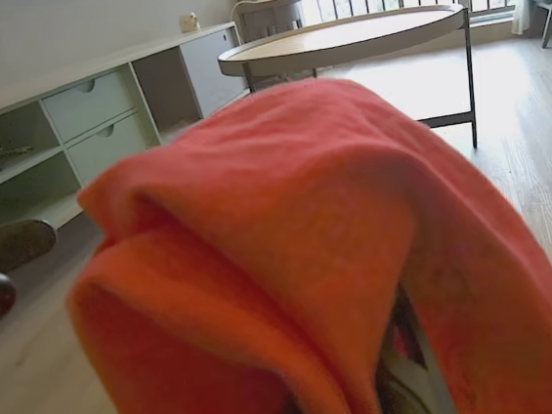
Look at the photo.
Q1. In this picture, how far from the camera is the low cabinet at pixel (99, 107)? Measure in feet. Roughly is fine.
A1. It's 6 feet away.

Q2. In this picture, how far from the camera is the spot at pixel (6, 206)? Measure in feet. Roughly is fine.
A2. It's 5 feet away.

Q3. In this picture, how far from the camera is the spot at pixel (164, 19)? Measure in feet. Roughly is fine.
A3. It's 9 feet away.

